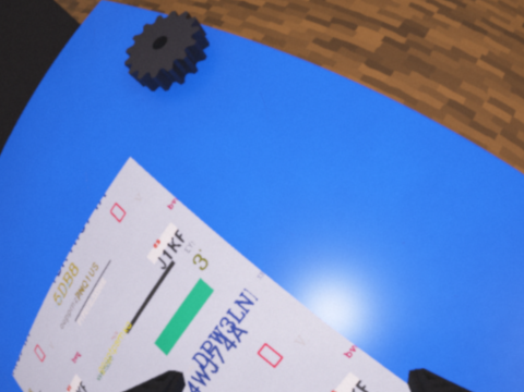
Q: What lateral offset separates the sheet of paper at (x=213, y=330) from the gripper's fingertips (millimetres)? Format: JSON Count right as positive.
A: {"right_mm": -47}
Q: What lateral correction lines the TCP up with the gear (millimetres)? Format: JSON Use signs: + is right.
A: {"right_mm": -82}
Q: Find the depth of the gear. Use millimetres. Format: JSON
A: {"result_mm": 193}
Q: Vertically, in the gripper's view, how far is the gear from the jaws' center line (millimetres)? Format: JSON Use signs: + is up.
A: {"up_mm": 140}
